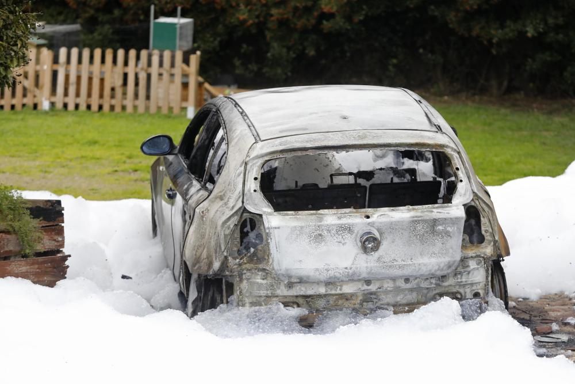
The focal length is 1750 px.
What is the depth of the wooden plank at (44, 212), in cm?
1182.8
